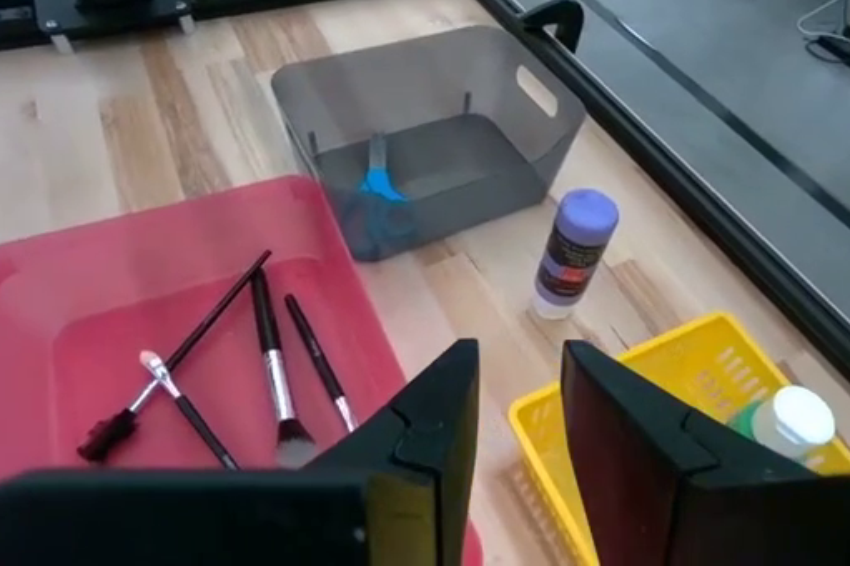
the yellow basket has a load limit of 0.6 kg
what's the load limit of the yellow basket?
the yellow basket's load limit is 0.6 kg.
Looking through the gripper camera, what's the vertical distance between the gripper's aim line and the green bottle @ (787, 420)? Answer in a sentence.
In the gripper frame, the vertical correction needed to align with the green bottle @ (787, 420) is 0.089 m down.
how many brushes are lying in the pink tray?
four
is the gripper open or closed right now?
it's open
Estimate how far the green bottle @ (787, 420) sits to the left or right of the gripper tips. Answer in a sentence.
Lining my fingers up with the green bottle @ (787, 420) takes a sideways move of 0.128 m right.
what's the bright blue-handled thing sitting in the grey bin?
a pair of scissors
